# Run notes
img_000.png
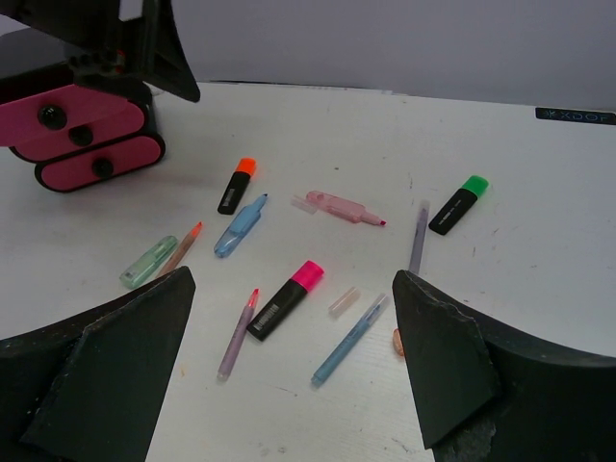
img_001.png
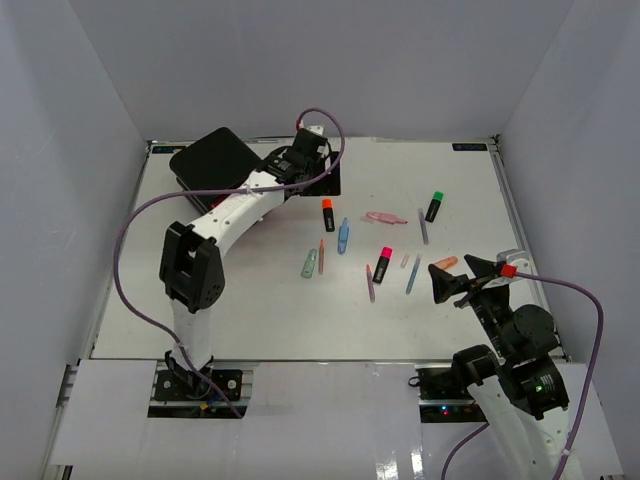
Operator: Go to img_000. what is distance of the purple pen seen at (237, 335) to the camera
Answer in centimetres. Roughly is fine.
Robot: Looks like 40 cm.
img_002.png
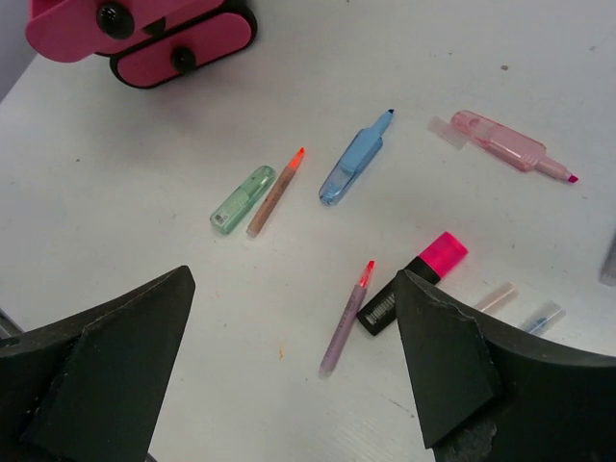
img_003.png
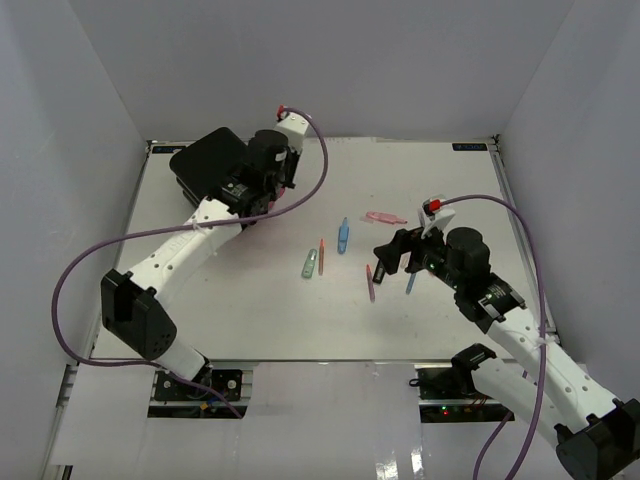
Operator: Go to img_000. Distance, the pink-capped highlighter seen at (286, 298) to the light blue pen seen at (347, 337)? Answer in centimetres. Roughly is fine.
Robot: Around 8 cm.
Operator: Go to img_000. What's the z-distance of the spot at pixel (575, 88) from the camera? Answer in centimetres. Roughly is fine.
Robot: The depth is 61 cm.
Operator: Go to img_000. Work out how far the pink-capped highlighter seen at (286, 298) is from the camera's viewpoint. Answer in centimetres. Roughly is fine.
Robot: That's 41 cm.
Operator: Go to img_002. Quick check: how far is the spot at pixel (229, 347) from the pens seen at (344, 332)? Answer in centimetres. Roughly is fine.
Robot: Somewhere around 11 cm.
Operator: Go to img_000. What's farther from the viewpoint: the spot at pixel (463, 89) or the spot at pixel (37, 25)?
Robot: The spot at pixel (463, 89), by depth.
